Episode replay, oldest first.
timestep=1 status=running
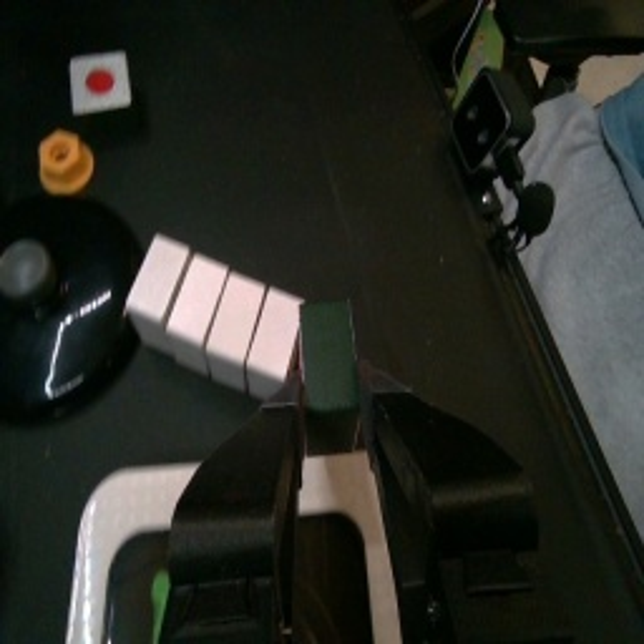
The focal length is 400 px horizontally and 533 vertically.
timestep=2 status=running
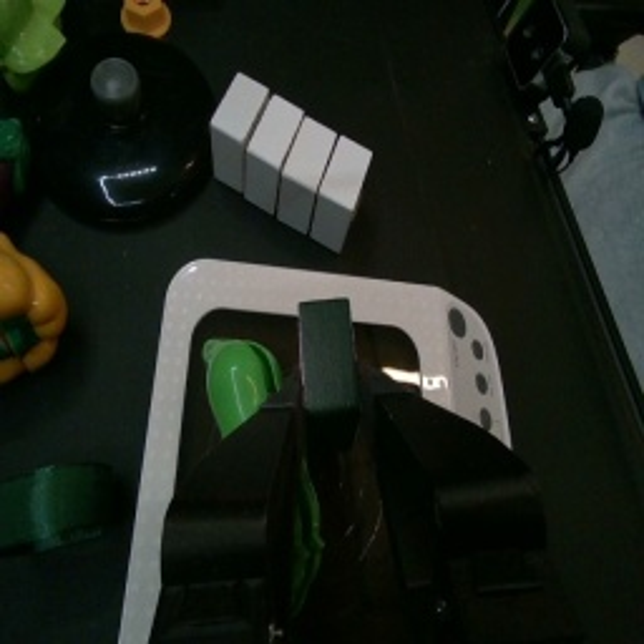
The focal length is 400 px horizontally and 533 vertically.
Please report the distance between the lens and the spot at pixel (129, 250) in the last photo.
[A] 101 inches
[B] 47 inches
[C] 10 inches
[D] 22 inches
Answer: [C]
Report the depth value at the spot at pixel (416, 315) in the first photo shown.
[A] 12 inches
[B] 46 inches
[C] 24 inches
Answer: [A]
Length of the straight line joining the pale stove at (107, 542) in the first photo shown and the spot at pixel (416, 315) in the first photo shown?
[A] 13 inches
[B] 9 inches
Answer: [B]
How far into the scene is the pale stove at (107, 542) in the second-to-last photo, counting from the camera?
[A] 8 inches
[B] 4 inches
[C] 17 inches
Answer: [A]
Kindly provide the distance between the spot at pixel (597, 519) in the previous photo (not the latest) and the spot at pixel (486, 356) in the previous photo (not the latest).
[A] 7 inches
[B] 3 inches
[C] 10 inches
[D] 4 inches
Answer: [D]
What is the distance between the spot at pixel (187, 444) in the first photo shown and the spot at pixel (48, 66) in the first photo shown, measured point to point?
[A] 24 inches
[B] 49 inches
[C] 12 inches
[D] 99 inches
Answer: [C]
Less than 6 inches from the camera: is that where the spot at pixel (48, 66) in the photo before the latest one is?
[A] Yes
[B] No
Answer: [B]
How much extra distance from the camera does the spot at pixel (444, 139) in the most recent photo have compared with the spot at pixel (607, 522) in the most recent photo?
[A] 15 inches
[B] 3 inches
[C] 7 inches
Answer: [B]
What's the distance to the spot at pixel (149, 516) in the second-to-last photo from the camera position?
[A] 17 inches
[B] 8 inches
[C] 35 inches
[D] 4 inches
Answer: [B]
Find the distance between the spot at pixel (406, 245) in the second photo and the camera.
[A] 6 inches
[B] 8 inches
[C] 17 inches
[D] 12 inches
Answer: [D]
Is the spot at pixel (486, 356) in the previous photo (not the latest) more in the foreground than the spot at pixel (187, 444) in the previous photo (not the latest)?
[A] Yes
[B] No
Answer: [B]
